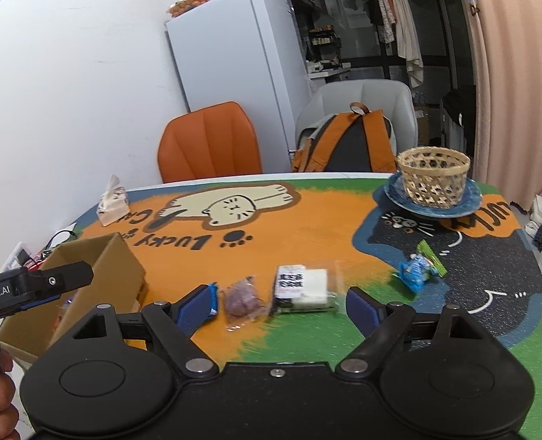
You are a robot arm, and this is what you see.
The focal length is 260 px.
Question: How far away from the viewer does the backpack at pixel (355, 141) sit? Tell me briefly.
Answer: About 745 millimetres from the camera.

Question: What distance separates the tablecloth at pixel (305, 237) from the camera? Tell me briefly.
Answer: Approximately 377 millimetres.

Question: Do you think the cardboard box at pixel (103, 265) or the spot at pixel (162, 200) is closer to the camera? Tell me briefly.
Answer: Closer: the cardboard box at pixel (103, 265)

Question: Which is closer: the blue-and-green wrapper at pixel (419, 266), the blue plate at pixel (397, 196)? Tell me briefly.
Answer: The blue-and-green wrapper sits closer.

Question: Seen from the camera, which is farther off, the black label at pixel (301, 287) or the spot at pixel (405, 104)? Tell me briefly.
Answer: It's the spot at pixel (405, 104).

Question: what's the real distance the tablecloth at pixel (305, 237) to the cardboard box at pixel (103, 265)
Tell me briefly.
Answer: Around 273 millimetres, point to point.

